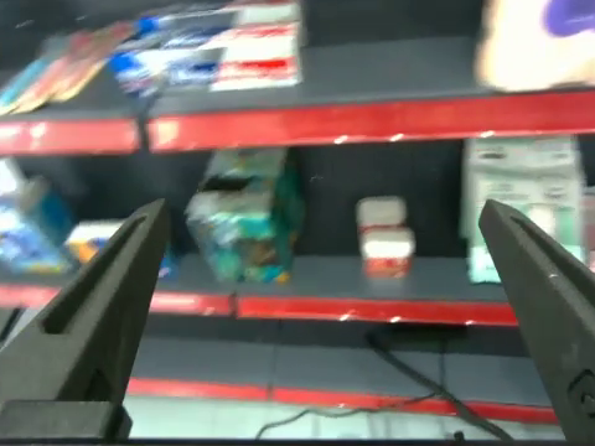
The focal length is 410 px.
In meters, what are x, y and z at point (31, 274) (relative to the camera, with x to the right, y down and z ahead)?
(-0.545, 0.106, 0.822)

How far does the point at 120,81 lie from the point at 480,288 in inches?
25.06

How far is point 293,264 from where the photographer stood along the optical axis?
76.1 cm

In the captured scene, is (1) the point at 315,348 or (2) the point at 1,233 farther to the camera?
(1) the point at 315,348

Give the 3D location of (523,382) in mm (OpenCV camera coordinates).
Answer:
(513, 361, 904)

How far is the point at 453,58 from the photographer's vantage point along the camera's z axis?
1.514 feet

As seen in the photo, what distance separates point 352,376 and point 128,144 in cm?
72.3

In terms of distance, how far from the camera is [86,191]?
37.91 inches

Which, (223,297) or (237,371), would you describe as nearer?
(223,297)

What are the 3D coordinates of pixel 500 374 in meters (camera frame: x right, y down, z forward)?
(0.467, 0.350, 0.919)

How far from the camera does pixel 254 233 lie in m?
0.644

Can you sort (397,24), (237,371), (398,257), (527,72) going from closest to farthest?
(527,72)
(397,24)
(398,257)
(237,371)

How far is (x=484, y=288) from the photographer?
26.86 inches

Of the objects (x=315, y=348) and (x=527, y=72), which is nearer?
(x=527, y=72)

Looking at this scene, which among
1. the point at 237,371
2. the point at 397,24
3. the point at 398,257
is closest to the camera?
the point at 397,24

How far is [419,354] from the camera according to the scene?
0.964m

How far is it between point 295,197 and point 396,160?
0.717 ft

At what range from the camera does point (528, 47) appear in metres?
0.372

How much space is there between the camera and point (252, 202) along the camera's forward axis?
630 mm

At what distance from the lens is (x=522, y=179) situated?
0.683 m

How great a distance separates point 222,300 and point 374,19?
20.41 inches

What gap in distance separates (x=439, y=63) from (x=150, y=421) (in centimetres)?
102.4

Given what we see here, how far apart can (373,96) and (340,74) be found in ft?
0.206
